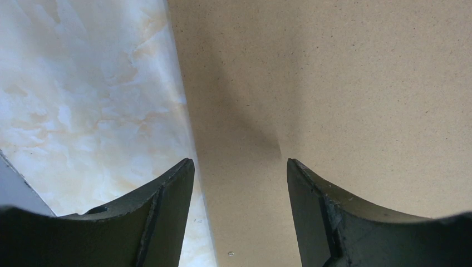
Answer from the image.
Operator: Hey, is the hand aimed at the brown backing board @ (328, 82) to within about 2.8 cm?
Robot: no
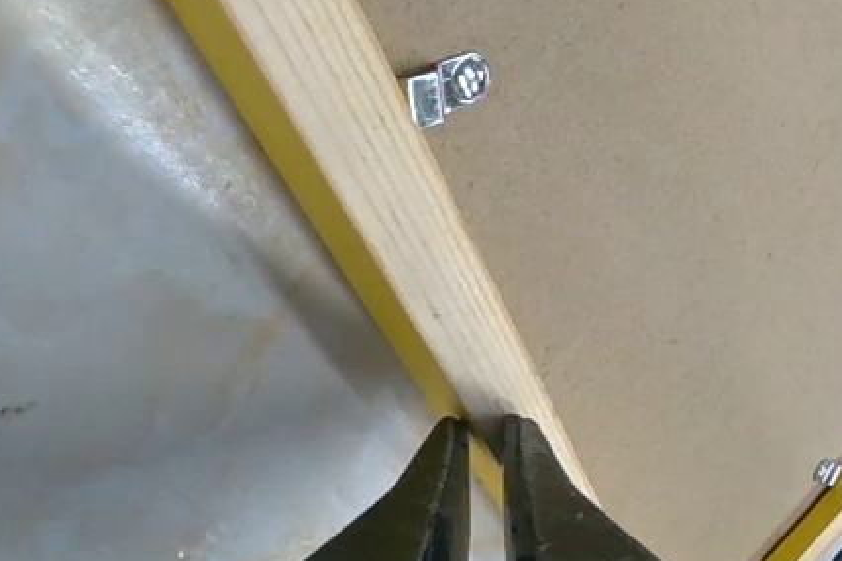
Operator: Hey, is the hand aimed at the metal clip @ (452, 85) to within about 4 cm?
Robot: no
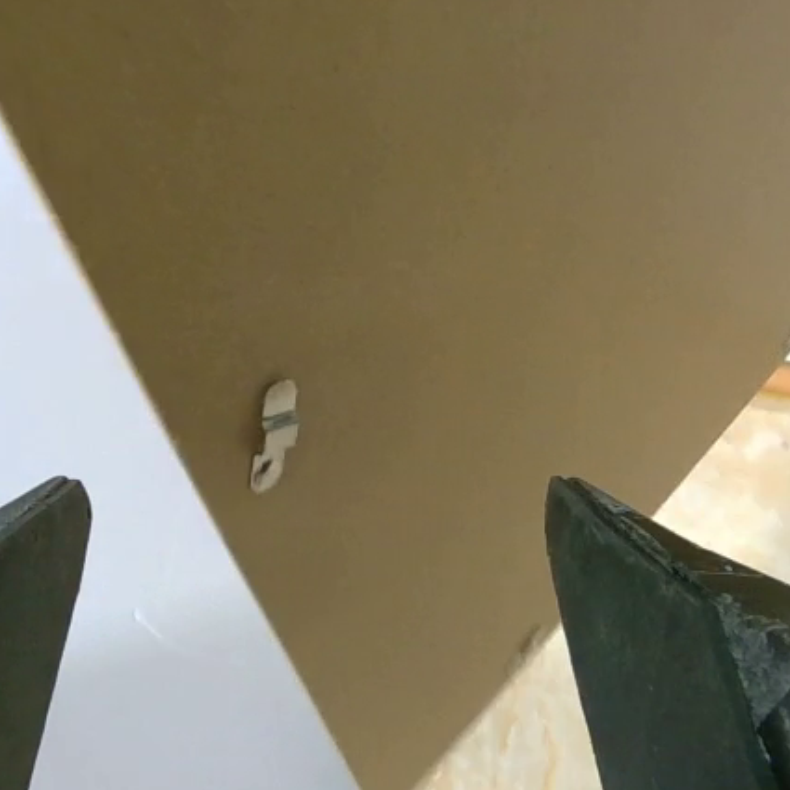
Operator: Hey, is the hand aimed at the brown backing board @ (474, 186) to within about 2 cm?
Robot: no
